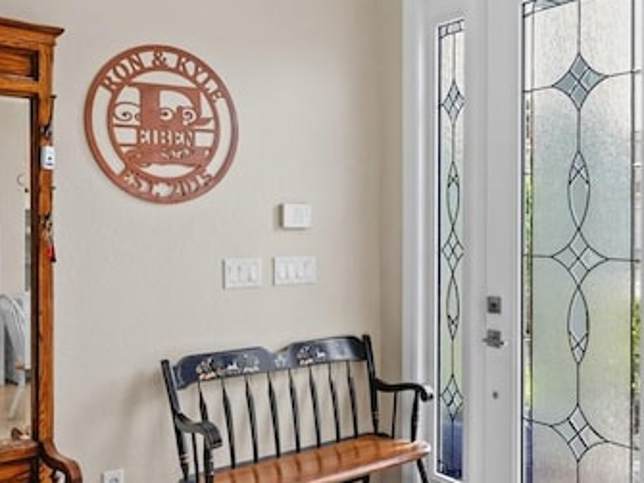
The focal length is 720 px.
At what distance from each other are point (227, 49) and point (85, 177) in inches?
30.1

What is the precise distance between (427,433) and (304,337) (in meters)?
0.70

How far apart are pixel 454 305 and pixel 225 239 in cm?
101

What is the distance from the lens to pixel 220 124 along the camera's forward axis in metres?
2.86

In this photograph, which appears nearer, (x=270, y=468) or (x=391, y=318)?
(x=270, y=468)

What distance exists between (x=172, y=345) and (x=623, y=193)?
5.67 ft

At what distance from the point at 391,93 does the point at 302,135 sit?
0.49 meters

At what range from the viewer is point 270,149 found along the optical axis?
9.84 ft

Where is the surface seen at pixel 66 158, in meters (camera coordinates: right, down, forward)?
(-0.87, -0.28, 2.55)

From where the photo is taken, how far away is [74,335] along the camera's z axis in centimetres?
257

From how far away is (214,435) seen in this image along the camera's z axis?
7.83 ft

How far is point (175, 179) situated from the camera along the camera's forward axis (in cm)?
276

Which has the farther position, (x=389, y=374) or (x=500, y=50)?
(x=389, y=374)

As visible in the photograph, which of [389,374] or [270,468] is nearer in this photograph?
[270,468]

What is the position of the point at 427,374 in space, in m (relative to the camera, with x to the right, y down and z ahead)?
(0.47, 0.59, 3.16)

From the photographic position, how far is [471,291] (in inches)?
112

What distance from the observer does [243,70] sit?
2924mm

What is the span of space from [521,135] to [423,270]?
765 mm

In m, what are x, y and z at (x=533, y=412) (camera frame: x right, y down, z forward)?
(0.81, 0.65, 2.67)

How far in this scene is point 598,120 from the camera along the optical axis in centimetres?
242

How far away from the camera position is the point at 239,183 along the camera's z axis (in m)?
2.91
